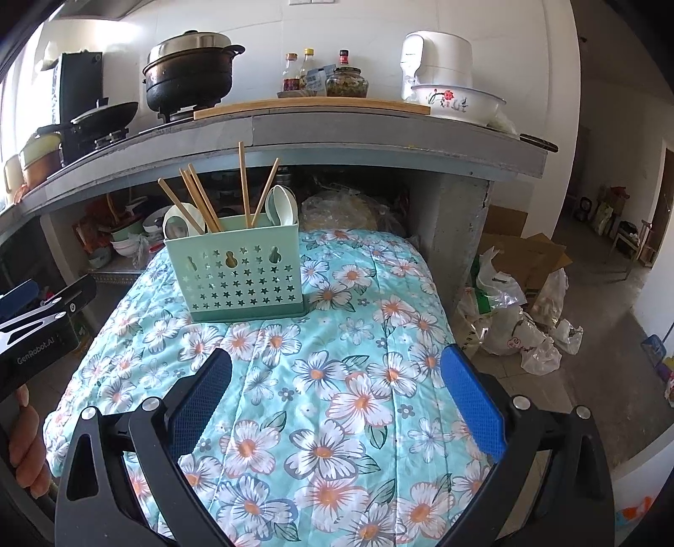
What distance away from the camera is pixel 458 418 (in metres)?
0.236

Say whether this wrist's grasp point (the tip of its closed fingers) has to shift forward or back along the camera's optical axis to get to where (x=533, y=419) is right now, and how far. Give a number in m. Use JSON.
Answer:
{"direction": "back", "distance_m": 0.076}

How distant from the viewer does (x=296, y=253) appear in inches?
13.10

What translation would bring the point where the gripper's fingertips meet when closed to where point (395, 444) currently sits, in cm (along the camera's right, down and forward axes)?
(6.2, 13.3, 9.0)

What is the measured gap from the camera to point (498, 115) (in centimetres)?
43.4

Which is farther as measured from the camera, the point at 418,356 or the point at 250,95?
the point at 250,95

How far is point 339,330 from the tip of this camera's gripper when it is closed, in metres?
0.221

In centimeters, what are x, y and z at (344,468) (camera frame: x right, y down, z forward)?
(1.0, 18.7, 20.4)

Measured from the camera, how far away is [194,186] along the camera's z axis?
320 millimetres

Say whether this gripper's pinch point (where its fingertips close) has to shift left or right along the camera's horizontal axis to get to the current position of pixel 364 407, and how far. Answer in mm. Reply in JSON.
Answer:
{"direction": "right", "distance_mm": 32}

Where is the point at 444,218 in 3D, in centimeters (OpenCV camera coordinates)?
(25.2, -13.6, 54.4)

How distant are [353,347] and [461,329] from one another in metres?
0.567

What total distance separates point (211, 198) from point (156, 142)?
0.471 m

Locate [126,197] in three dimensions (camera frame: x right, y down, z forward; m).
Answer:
(-1.045, -0.403, 0.942)

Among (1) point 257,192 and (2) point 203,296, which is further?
(1) point 257,192

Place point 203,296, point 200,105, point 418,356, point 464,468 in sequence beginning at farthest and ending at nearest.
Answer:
1. point 200,105
2. point 203,296
3. point 418,356
4. point 464,468

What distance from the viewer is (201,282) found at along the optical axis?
1.080ft

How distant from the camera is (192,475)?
180 mm

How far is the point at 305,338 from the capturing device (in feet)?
1.105

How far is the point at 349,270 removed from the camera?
0.459 m

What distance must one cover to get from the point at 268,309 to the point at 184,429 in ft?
1.025

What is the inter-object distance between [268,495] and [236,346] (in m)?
0.200

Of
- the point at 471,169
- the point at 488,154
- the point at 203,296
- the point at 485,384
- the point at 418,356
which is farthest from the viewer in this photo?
the point at 471,169

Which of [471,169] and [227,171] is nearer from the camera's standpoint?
[471,169]

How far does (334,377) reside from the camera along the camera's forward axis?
292 mm

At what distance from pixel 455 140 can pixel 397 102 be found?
12.8cm

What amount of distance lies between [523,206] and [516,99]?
21.78 inches
